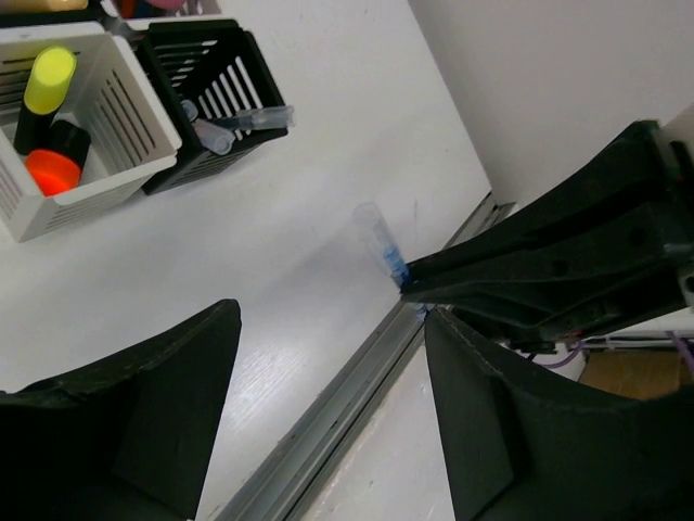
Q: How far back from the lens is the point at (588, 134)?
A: 65.6 centimetres
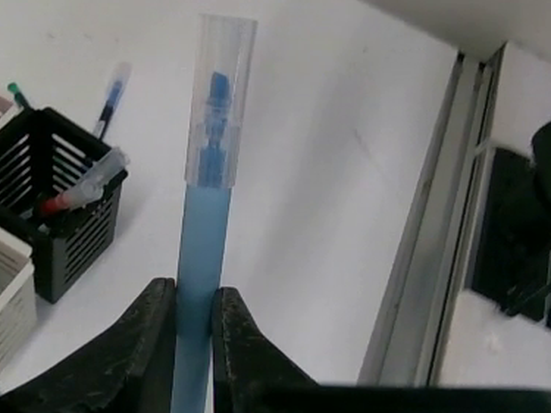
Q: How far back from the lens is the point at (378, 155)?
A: 61.4 centimetres
